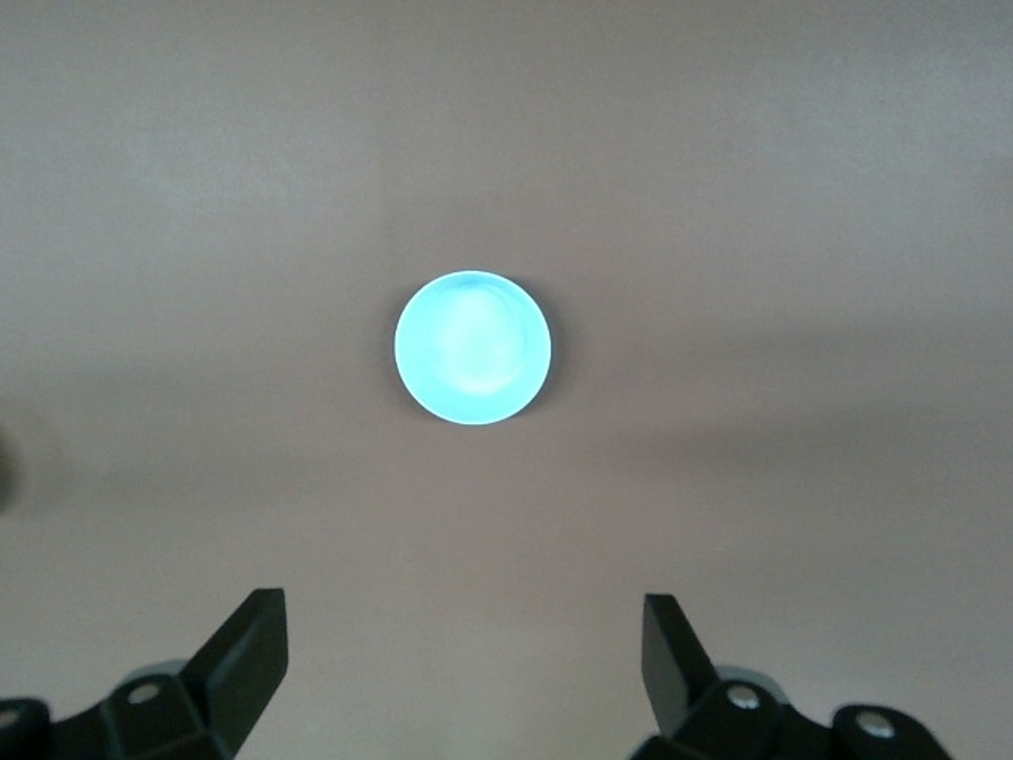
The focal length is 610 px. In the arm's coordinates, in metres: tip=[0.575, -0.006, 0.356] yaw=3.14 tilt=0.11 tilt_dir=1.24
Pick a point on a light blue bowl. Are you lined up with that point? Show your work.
Light blue bowl: at (474, 350)
Spot straight below the gripper: (508, 358)
Offset right in the image ≈ -0.028 m
Offset up in the image ≈ 0.007 m
Image right, in the arm's axes = (cos(yaw), sin(yaw)) = (cos(3.14), sin(3.14)) = (-1.000, 0.002)
Image up, in the arm's axes = (-sin(yaw), cos(yaw)) = (-0.002, -1.000)
Move = offset right × image right + offset up × image up = -0.028 × (-1.000, 0.002) + 0.007 × (-0.002, -1.000) = (0.028, -0.007) m
New position = tip + move = (0.575, -0.006) + (0.028, -0.007) = (0.603, -0.013) m
Distance to move = √(0.028² + (-0.007)²) = 0.029 m
Lined up (within 0.02 m)? 0.029 ≥ 0.02, so no
